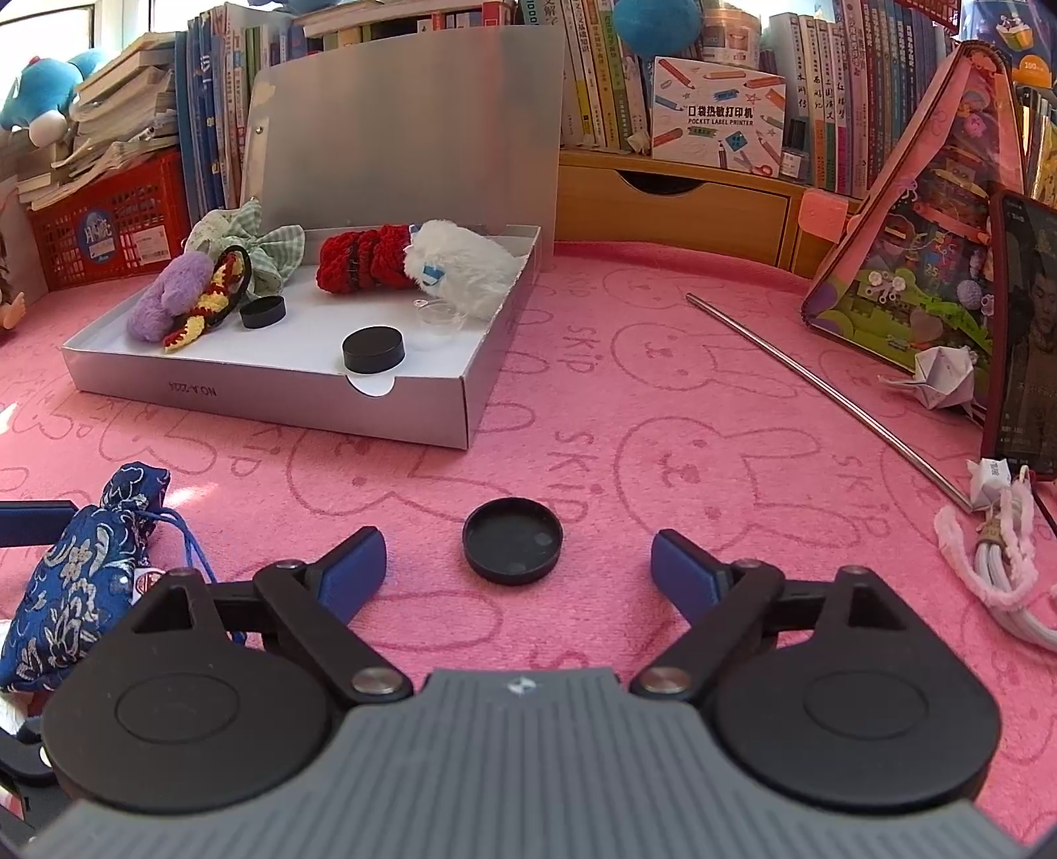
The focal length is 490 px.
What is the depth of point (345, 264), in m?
0.312
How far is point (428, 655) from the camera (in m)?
0.129
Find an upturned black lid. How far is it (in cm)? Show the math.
Pixel: (512, 541)
Endpoints: (461, 531), (560, 551)
Apparent span = √((560 − 461)² + (551 − 531)²) = 101 px
True span ≈ 3.3 cm
Distance from the camera = focal length × true span / apparent span = 490 × 3.3 / 101 = 16.0 cm
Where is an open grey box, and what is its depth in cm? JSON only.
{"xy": [263, 396], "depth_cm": 20.0}
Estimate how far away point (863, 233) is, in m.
0.247
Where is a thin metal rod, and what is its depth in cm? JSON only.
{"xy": [829, 393], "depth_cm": 23.5}
